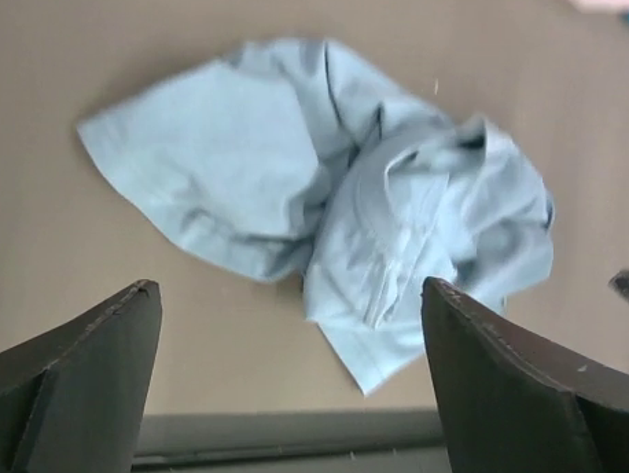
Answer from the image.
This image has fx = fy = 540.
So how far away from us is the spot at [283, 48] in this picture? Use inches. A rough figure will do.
15 in.

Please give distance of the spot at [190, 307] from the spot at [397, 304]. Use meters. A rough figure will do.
0.16 m.

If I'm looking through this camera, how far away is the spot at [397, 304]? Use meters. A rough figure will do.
0.42 m.

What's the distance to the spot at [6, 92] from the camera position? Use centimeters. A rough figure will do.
29 cm.

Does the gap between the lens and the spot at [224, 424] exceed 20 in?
Nope.

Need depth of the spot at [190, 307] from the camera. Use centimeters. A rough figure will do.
37 cm.

